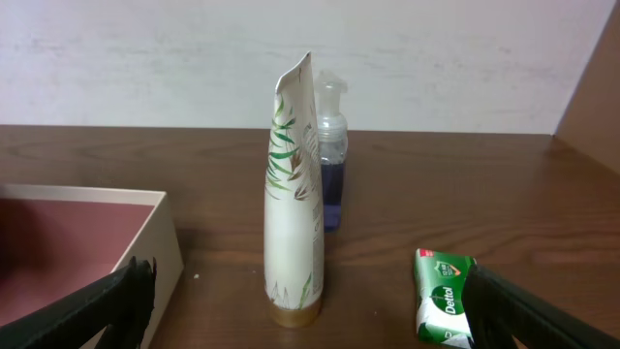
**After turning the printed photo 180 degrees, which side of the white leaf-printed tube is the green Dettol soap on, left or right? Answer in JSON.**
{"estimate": "left"}

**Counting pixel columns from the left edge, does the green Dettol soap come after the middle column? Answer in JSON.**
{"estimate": "yes"}

